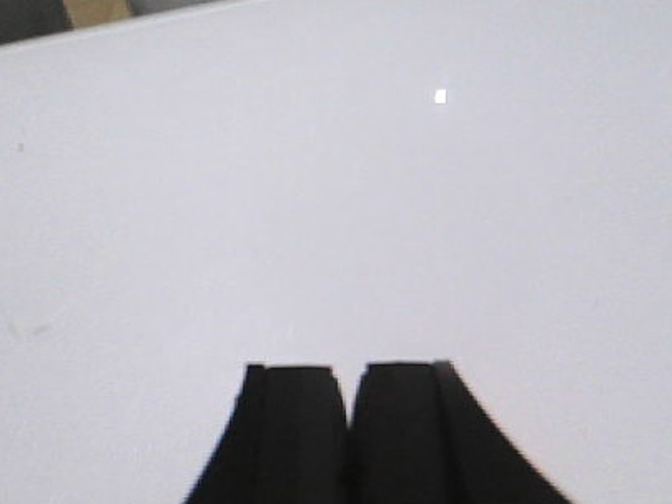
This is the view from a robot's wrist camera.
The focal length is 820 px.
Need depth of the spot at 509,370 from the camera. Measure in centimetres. 45.1 centimetres
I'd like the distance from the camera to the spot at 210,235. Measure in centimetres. 57.1 centimetres
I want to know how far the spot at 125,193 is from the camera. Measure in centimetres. 62.1 centimetres
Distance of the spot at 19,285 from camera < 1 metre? Yes
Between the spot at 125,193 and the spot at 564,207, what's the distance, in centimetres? 32.1 centimetres
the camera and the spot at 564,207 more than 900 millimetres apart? No
